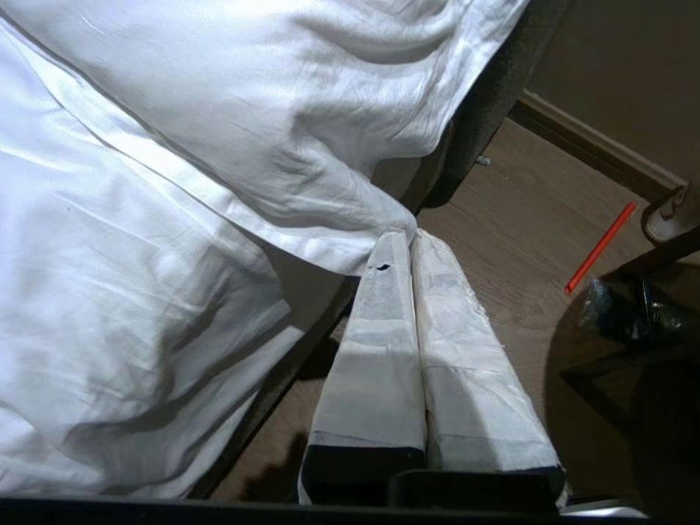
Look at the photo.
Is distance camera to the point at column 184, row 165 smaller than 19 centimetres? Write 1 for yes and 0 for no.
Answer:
0
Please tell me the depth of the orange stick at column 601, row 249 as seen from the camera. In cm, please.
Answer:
88.1 centimetres
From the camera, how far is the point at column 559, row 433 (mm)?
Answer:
775 millimetres
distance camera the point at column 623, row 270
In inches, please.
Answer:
33.7 inches
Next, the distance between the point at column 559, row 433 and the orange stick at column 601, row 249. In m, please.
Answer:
0.356 metres
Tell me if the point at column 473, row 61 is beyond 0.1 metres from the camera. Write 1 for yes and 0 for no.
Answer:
1
